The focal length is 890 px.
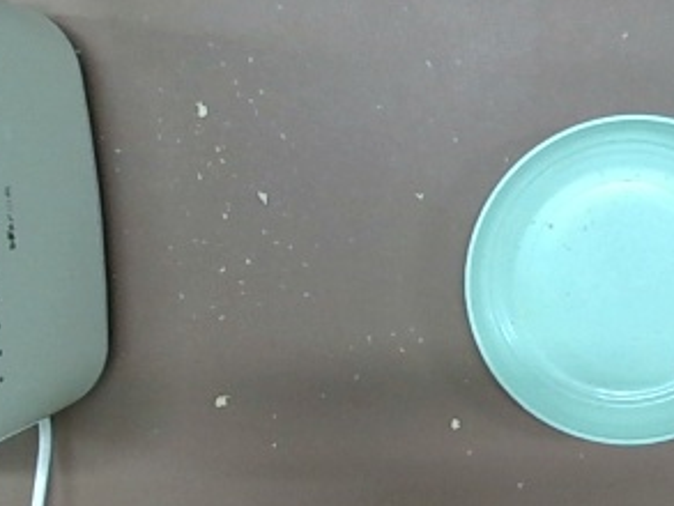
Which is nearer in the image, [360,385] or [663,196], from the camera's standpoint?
[663,196]

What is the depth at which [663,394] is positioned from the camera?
527 millimetres

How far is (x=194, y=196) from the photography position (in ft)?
1.886

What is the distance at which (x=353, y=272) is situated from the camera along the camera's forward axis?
56.2 cm

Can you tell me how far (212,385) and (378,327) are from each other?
11.4 cm

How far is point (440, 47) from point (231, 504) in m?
0.322

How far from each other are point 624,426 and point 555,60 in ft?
0.745

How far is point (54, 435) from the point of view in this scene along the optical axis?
60.6 cm

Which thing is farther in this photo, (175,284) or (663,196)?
(175,284)

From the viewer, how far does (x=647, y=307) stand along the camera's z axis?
0.527 m

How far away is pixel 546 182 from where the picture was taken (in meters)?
0.529

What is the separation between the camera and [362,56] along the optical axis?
1.802 feet

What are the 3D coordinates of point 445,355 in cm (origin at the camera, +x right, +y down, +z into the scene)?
(6.9, 6.5, 55.7)

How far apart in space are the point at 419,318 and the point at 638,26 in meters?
0.222

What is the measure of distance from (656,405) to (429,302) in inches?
6.10

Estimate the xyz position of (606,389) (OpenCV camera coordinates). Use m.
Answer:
(0.167, 0.085, 0.535)

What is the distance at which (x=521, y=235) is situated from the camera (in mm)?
535

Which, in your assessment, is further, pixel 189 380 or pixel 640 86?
pixel 189 380

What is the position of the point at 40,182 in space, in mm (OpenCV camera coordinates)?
(-156, -37, 500)

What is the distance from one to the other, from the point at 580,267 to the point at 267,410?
8.61 inches

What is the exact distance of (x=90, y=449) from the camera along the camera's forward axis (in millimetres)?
603
